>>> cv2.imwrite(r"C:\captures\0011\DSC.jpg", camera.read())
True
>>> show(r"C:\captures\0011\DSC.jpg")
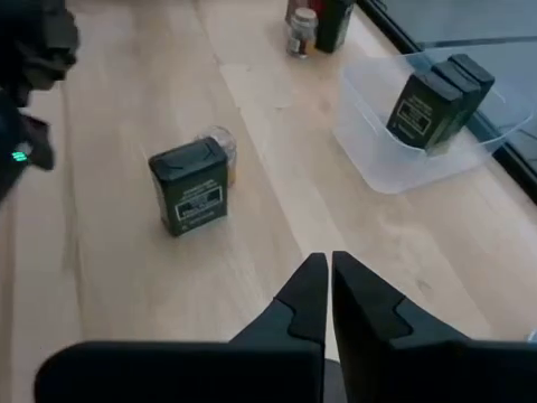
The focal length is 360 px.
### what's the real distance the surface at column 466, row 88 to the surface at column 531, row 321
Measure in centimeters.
25.0 cm.

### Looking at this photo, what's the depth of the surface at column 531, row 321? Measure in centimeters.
32.4 cm.

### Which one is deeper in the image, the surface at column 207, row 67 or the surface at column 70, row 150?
The surface at column 207, row 67.

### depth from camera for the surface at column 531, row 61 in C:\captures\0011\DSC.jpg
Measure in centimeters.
236.0 cm.

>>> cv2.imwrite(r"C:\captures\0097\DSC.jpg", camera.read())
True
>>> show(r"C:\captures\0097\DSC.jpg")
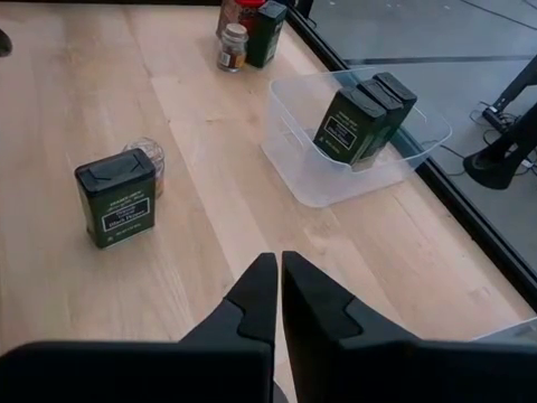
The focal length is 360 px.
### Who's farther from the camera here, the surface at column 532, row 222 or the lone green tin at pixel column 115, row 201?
The surface at column 532, row 222.

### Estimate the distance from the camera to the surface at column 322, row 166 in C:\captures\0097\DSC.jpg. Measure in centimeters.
37.2 cm.

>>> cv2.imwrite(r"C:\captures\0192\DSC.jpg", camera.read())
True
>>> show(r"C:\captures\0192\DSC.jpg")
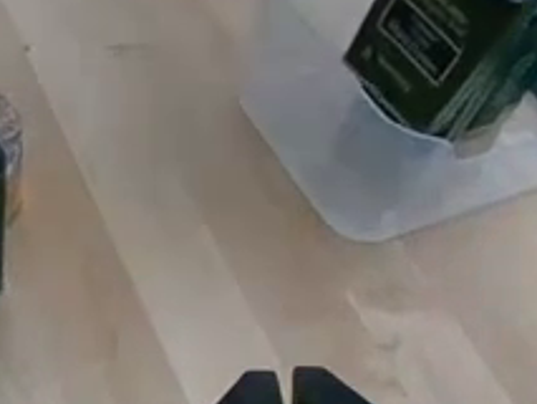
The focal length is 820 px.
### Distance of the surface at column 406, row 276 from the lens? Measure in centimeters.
40.5 cm.

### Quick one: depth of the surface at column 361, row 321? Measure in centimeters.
37.9 cm.

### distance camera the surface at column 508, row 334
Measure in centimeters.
39.9 cm.

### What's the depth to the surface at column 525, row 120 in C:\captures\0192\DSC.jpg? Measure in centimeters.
51.5 cm.

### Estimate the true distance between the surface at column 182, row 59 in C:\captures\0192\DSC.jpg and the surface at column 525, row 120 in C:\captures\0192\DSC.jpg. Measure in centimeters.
21.2 cm.

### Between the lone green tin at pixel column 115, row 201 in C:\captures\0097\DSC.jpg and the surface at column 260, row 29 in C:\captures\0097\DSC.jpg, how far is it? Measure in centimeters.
37.1 cm.

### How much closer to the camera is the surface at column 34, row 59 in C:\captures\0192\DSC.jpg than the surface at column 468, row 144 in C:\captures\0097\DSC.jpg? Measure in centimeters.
178.3 cm.

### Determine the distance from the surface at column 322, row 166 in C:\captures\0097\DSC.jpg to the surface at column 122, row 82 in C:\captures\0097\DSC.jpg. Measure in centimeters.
29.3 cm.

